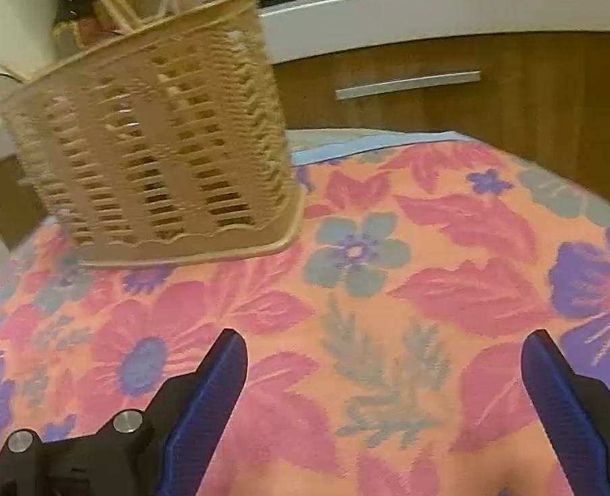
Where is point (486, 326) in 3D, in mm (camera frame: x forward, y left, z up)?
(173, -81, -36)

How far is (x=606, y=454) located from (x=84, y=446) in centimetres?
10.6

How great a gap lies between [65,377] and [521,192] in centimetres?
30.6

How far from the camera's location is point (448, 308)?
0.612 feet

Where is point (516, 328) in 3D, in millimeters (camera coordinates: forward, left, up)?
(166, -93, -37)

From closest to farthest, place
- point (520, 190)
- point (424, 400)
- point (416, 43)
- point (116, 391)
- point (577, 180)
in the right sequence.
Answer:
point (424, 400) → point (116, 391) → point (520, 190) → point (416, 43) → point (577, 180)

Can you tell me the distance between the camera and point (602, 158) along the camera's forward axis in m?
0.406

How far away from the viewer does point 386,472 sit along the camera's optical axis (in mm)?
138

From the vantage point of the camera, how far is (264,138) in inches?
8.83

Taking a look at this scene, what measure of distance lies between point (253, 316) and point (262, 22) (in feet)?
0.919

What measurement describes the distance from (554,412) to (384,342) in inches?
4.08

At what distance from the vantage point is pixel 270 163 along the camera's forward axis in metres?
0.233

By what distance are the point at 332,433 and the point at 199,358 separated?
0.270 feet

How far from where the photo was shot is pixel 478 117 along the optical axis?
1.318ft

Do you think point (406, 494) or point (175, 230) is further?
point (175, 230)

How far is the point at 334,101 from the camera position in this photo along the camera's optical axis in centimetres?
40.8

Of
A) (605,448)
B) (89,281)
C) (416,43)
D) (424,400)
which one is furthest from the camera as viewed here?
(416,43)

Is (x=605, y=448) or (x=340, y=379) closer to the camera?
(x=605, y=448)

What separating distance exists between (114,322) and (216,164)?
119 millimetres

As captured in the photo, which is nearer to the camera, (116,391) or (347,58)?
(116,391)

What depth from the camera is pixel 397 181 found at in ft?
0.898

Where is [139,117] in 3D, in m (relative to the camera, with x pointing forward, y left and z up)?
(0.203, 0.090, 0.067)

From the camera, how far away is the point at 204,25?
0.168 meters
